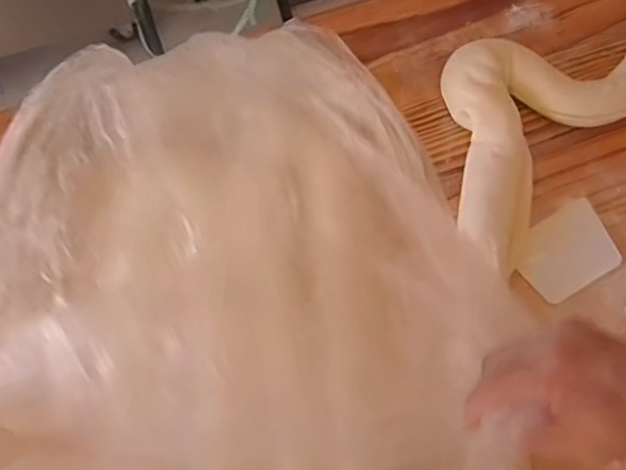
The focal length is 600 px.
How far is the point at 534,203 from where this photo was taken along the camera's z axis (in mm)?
724

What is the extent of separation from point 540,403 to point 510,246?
397 mm

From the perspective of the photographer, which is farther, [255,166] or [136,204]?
[255,166]

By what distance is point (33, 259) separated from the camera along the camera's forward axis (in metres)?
0.409

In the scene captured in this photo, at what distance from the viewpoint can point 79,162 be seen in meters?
0.429

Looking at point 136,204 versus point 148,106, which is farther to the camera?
point 148,106

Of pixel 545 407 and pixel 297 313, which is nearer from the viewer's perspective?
pixel 545 407

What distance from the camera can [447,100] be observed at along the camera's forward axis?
2.556 ft

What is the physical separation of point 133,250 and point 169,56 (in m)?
0.242

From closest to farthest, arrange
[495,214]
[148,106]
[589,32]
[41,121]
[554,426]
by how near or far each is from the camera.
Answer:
[554,426]
[41,121]
[148,106]
[495,214]
[589,32]

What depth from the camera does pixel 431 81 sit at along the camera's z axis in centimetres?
80.1

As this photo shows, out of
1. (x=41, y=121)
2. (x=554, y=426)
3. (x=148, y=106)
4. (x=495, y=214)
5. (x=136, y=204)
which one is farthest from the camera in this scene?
(x=495, y=214)

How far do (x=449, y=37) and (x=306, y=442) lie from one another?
565 mm

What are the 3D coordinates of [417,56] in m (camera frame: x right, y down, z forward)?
(0.145, -0.247, 0.813)

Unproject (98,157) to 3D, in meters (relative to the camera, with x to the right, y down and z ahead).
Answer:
(-0.146, -0.053, 0.425)

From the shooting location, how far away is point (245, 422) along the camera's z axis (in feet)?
2.071

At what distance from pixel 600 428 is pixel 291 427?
0.380m

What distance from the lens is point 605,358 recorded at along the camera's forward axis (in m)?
0.319

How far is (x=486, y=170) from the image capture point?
70.2 cm

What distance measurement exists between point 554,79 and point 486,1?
176 millimetres

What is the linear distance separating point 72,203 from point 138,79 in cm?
20.7

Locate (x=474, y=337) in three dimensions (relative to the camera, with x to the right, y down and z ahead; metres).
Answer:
(0.153, 0.097, 0.555)

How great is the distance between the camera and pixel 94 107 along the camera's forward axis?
0.448 metres
